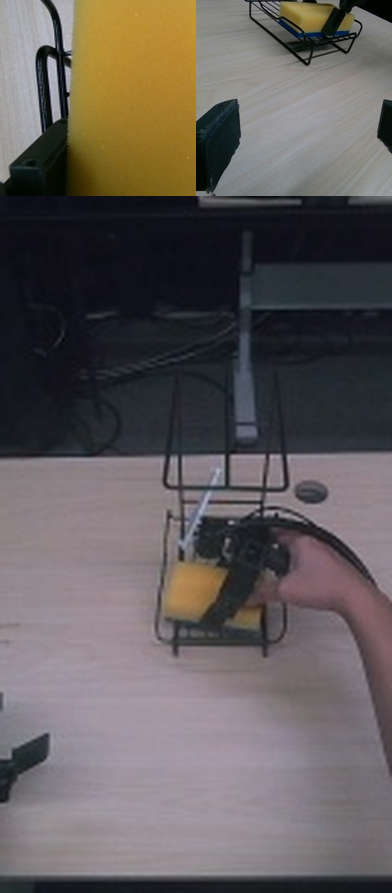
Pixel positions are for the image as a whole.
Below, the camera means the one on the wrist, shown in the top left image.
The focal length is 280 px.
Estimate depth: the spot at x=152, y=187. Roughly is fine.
It's 0.07 metres away.

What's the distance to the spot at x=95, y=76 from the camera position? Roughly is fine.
0.07 metres or so.

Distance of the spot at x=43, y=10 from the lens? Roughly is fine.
Approximately 0.17 metres.

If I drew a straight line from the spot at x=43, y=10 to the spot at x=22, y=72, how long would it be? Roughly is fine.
approx 0.04 metres

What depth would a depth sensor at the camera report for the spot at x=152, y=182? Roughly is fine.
Close to 0.07 metres.

